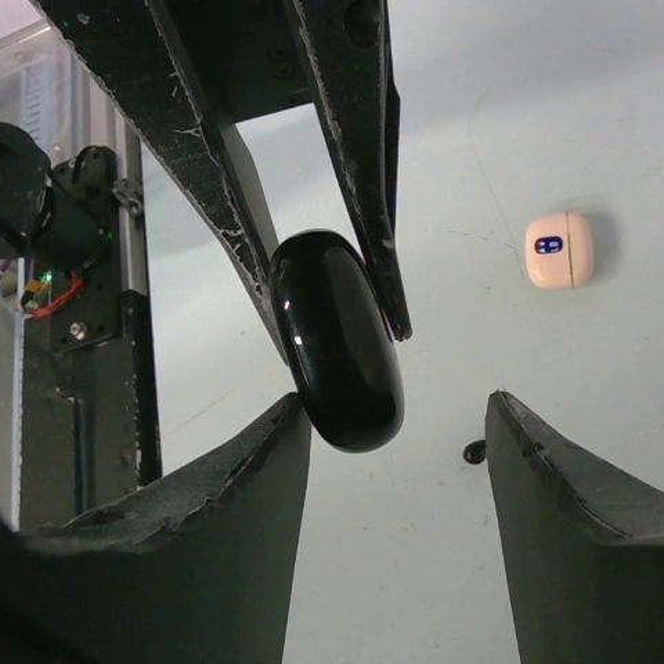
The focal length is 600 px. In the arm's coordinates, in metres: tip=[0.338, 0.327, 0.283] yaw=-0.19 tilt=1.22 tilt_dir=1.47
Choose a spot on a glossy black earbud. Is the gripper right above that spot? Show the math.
Glossy black earbud: pixel (338, 345)
Going straight down, the gripper lands at: (400, 402)
Gap right in the picture ≈ -0.006 m
Gap up in the picture ≈ 0.007 m
Picture right, in the arm's axes = (cos(yaw), sin(yaw)) = (cos(-0.19), sin(-0.19)) = (0.982, -0.189)
Picture up, in the arm's axes = (-sin(yaw), cos(yaw)) = (0.189, 0.982)
Move = gap right × picture right + gap up × picture up = -0.006 × (0.982, -0.189) + 0.007 × (0.189, 0.982) = (-0.005, 0.008) m
Target = tip + move = (0.338, 0.327) + (-0.005, 0.008) = (0.333, 0.335) m
Length of the move = √((-0.005)² + 0.008²) = 0.009 m
Lined up (within 0.02 m)? 0.009 < 0.02, so yes
